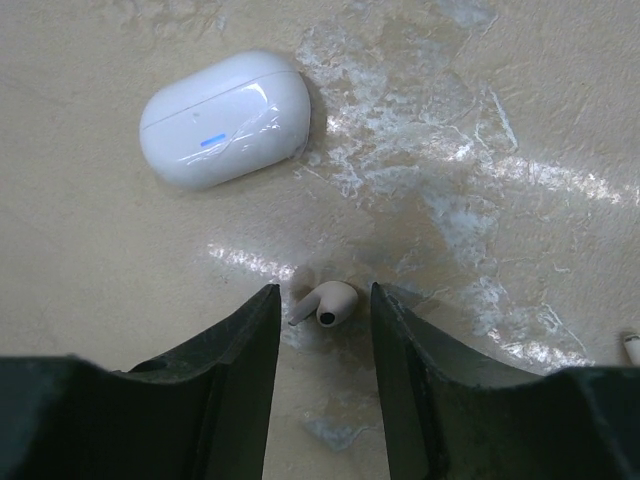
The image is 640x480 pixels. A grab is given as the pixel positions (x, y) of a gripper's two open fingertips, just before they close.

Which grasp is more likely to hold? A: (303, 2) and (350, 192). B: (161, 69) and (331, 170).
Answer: B

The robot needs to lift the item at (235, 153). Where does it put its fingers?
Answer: [[212, 50], [260, 203]]

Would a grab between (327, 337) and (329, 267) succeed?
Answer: Yes

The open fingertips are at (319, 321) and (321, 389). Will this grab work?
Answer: No

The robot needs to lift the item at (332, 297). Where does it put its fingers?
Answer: [[324, 343], [330, 259]]

